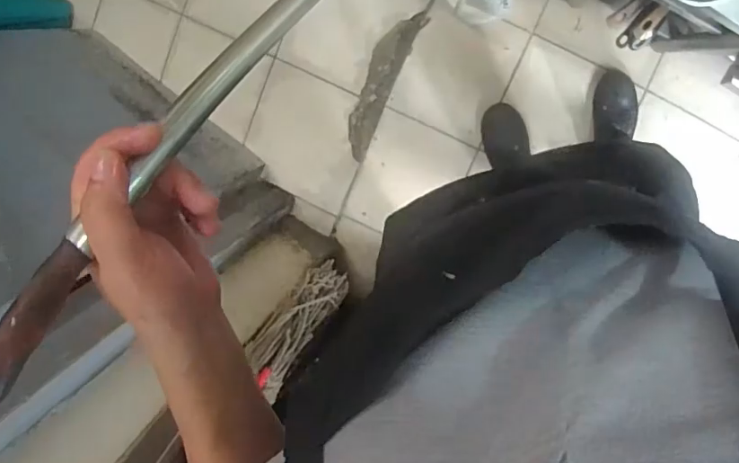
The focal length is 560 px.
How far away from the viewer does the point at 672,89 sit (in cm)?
111.0

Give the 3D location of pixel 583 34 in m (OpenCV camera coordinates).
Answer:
(0.474, -0.437, 1.115)

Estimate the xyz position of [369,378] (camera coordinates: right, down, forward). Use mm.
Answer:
(-1, 78, 286)

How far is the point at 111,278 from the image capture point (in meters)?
0.267

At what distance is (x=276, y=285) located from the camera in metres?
1.141

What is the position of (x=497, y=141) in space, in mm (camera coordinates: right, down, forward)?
(298, -209, 1257)

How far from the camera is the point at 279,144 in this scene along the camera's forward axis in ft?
4.580

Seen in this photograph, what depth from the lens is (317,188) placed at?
1394mm

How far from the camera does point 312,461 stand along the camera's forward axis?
25.0cm

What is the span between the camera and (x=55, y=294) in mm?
255

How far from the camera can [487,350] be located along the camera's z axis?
0.271 meters

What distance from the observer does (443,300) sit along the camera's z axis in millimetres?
306

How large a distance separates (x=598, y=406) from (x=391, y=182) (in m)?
1.160
